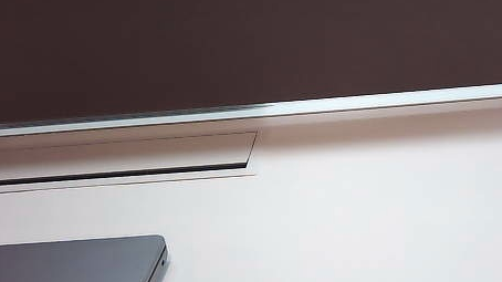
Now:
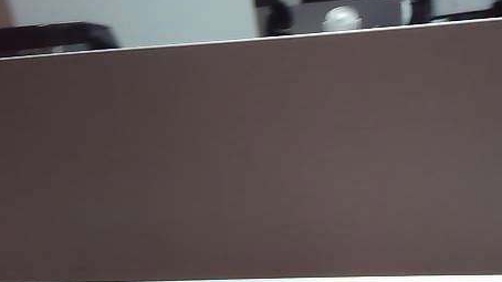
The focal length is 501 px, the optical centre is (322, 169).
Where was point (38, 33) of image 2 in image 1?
out of view
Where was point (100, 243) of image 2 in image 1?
[3, 73]
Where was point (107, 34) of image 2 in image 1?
out of view
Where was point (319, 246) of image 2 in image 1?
[257, 62]
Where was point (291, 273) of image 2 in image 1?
[229, 99]
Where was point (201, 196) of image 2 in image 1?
[114, 4]
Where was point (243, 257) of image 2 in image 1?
[173, 81]
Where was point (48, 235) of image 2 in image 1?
out of view
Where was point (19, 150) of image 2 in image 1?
out of view
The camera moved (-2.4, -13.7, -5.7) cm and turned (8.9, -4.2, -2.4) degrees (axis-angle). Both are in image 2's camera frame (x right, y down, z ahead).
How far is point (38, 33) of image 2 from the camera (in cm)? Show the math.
In image 1: out of view, so can't triangulate
Estimated depth ~ 116.2 cm
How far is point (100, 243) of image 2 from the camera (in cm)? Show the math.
In image 1: (3, 73)
Lens distortion: small
Without the rotation = (3, 73) rotated by (-8.9, 4.2, 2.4) degrees = (60, 143)
Shift in y = 143 - 243 = -100 px
Pixels from centre = 143 - 169 = -26 px
Depth = (focal length * move down - pixels from centre * move ahead) / shift = (501 * (-13.7) - (-26) * (-5.7)) / (-100) = (-6863.7 - 148.2) / (-100) = -7011.9 / (-100) = 70.1 cm
